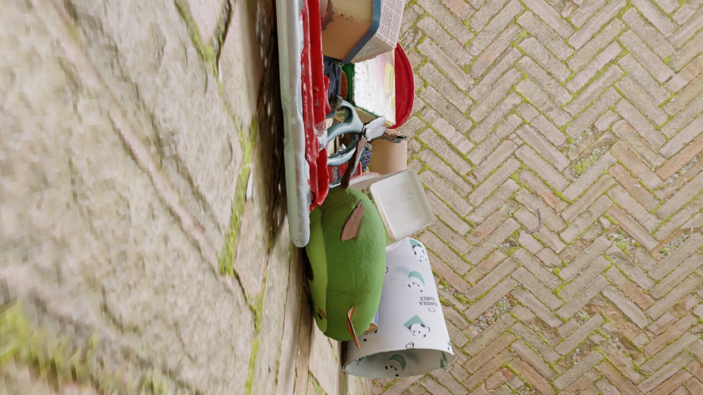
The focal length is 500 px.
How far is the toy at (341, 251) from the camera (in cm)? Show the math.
Opposite edges: (354, 153), (348, 341)
Actual size: about 20.7 cm
Size in pixels = sqrt((354 - 348)^2 + (341 - 153)^2) = 188 px
Depth = focal length * actual size / size in pixels = 500 * 20.7 / 188 = 55.1 cm
